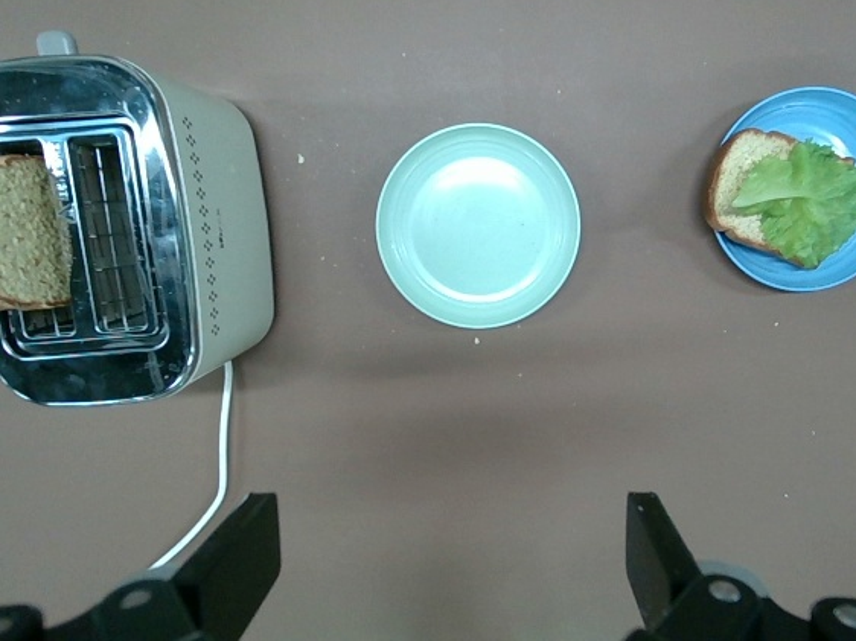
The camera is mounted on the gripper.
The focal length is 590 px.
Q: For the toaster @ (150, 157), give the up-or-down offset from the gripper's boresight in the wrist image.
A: Should be 12.7 cm up.
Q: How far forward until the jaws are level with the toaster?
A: 25.3 cm forward.
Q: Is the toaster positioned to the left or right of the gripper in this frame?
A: My answer: left.
